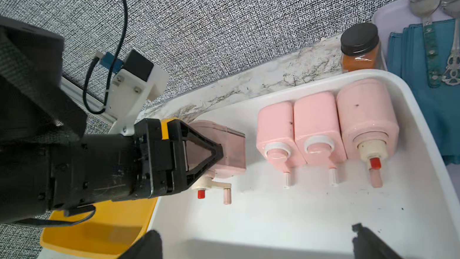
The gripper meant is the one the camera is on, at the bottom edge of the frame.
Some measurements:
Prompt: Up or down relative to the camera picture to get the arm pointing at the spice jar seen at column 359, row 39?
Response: Up

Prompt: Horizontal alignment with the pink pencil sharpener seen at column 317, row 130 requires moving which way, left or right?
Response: Right

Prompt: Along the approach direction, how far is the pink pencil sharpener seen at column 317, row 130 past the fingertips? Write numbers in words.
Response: Fifteen centimetres

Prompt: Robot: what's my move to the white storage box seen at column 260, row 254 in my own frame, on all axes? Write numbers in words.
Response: Right zero centimetres, then down eighteen centimetres, then forward eleven centimetres

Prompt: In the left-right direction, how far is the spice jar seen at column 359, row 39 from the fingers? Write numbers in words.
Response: Right thirteen centimetres

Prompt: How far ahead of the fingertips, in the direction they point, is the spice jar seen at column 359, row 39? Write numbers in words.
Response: Twenty-one centimetres

